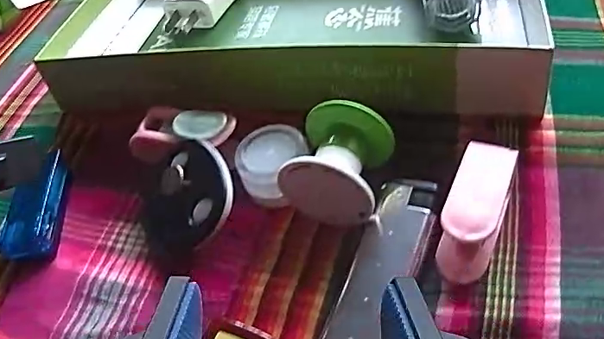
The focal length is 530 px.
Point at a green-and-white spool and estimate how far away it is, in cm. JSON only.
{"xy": [338, 167], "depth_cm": 16.3}
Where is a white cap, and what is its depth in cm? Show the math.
Location: (264, 163)
Edge pixels: (252, 198), (282, 124)
Apparent span = √((282 − 252)² + (198 − 124)²) = 80 px
Physical span ≈ 3.0 cm
Depth = focal length × physical span / apparent span = 530 × 3.0 / 80 = 19.9 cm
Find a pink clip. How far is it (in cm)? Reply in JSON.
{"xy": [476, 210], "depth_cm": 15.0}
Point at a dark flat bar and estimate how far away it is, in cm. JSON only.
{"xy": [368, 297], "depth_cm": 15.5}
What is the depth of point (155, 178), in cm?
20.3
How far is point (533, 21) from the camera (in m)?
0.215
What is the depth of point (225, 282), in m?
0.180
